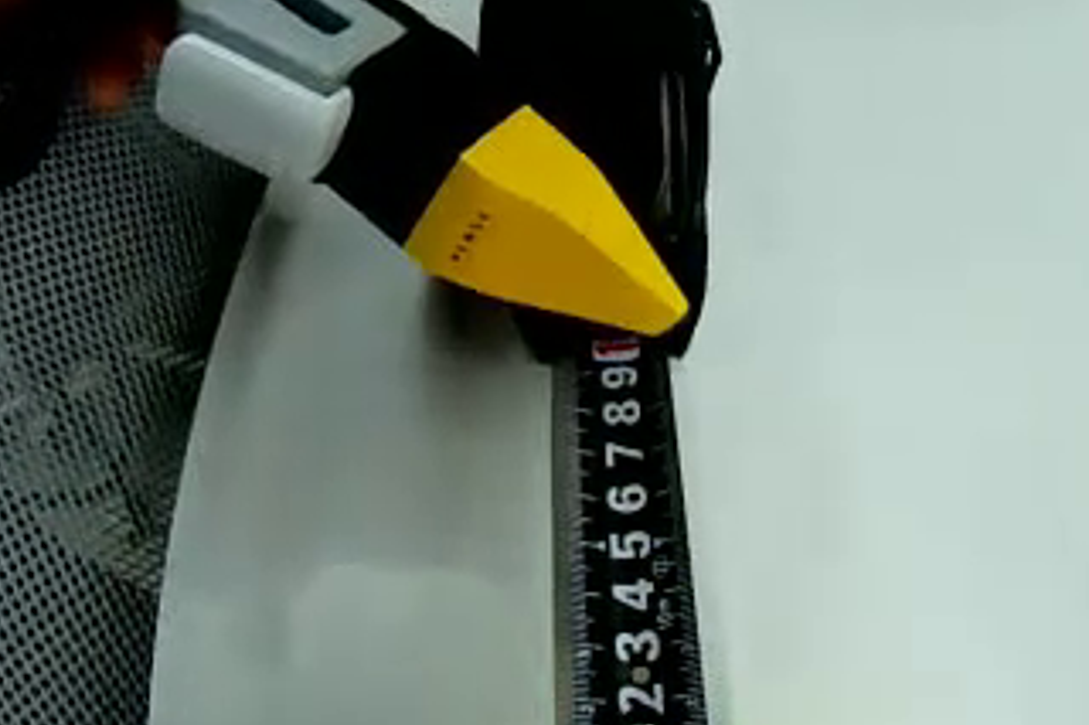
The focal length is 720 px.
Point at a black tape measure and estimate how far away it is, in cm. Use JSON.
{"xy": [634, 682], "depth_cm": 11.5}
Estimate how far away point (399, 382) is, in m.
0.174
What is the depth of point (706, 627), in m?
0.142
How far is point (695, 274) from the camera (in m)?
0.150
